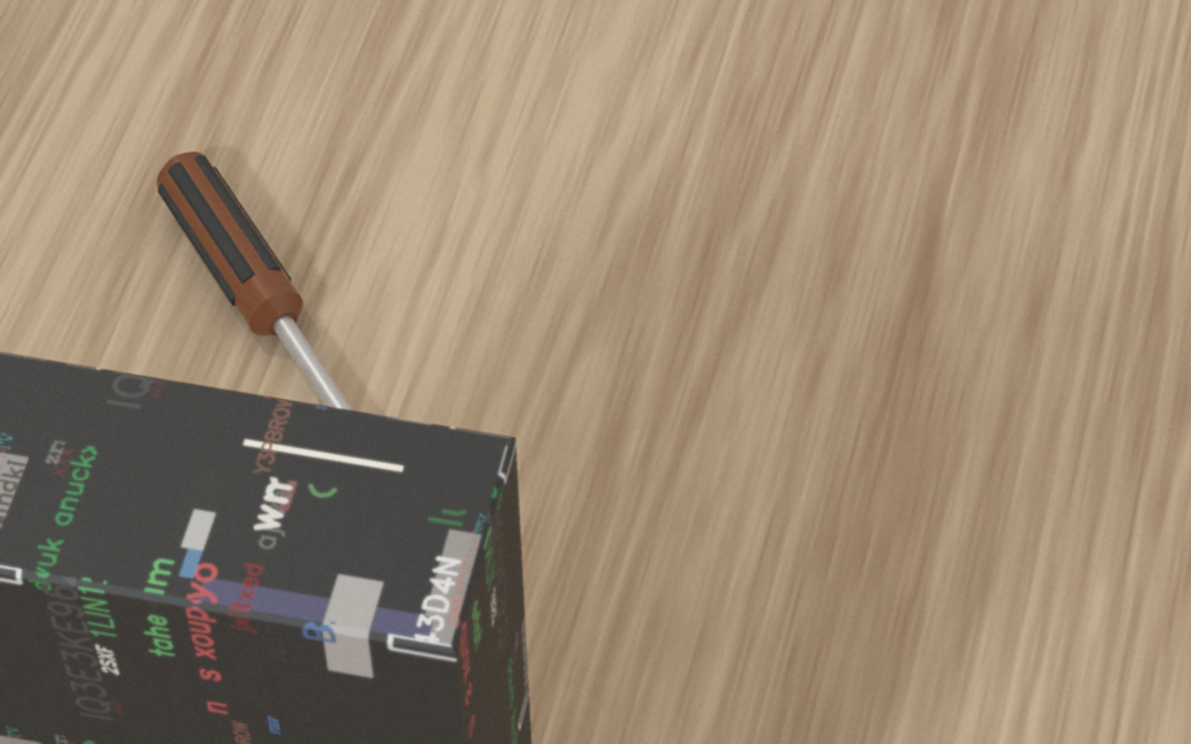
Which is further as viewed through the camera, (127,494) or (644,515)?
(644,515)

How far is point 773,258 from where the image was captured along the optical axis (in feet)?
2.063

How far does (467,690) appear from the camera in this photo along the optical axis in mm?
380

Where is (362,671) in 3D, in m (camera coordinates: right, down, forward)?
(-0.030, 0.039, 0.374)

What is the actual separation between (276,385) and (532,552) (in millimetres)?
69

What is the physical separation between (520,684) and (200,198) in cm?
22.4

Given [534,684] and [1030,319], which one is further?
[1030,319]

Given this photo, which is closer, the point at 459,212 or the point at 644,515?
the point at 644,515

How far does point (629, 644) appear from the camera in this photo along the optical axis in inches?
22.47

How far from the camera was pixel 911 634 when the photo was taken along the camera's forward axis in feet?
1.875

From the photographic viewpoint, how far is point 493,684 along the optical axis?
0.402m

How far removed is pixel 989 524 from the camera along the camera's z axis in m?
0.587

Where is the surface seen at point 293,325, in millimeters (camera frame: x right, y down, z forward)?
(-63, -10, 608)

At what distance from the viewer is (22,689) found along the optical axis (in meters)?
0.397

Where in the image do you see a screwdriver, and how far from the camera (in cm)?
[241, 261], 61.2 cm

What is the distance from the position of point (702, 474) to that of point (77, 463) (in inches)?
9.08

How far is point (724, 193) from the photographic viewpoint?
2.099 ft

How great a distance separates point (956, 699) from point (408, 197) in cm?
16.9
